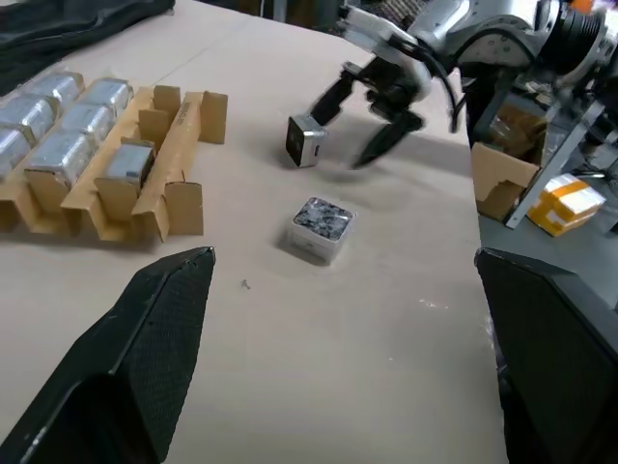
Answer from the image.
| larger camera distance the spot at (134, 27) or the spot at (366, 212) | the spot at (134, 27) |
| Euclidean the spot at (384, 264)–the spot at (366, 212) | 6.1 centimeters |
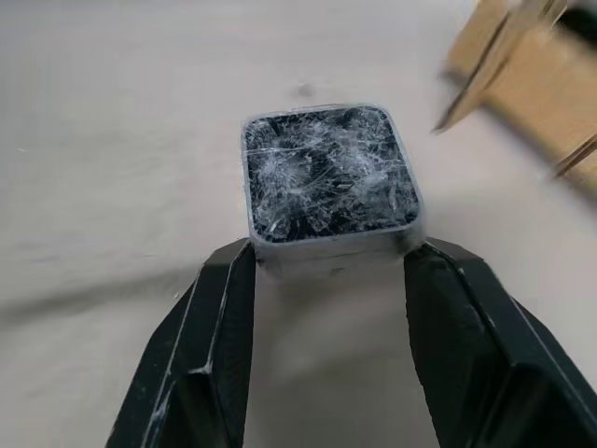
| larger camera distance the spot at (501, 287) or the spot at (76, 247) | the spot at (76, 247) |
| Euclidean the spot at (229, 346)–the spot at (34, 398) | 6.0 centimeters |
